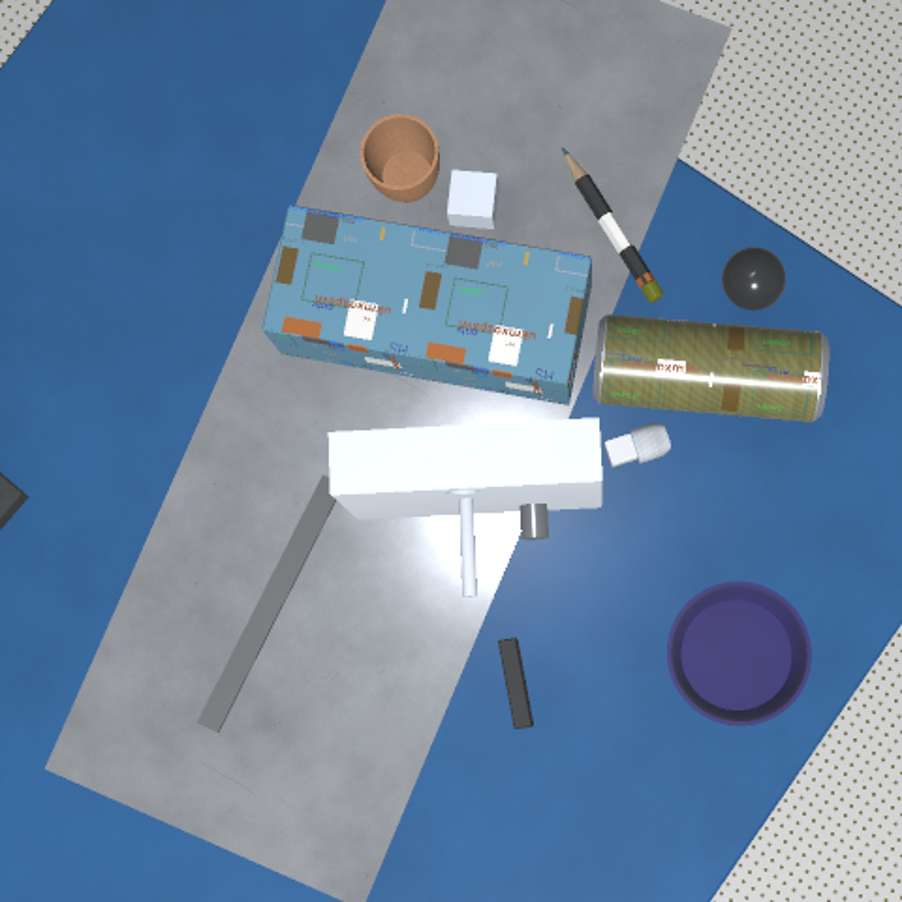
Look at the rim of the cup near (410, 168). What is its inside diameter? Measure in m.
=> 0.04
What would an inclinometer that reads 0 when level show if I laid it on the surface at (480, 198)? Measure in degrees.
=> 0
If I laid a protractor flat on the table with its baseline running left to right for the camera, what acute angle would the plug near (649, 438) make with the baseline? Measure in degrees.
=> 17
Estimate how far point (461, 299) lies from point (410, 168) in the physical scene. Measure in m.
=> 0.12
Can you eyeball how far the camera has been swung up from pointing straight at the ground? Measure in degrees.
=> 10
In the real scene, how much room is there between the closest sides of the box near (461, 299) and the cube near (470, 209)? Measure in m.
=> 0.02
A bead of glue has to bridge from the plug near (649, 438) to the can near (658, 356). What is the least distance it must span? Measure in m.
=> 0.01
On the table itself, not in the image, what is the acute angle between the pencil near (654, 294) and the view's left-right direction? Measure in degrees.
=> 60
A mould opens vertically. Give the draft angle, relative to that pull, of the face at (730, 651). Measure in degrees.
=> 90
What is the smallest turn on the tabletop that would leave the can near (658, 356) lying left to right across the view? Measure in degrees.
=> 6
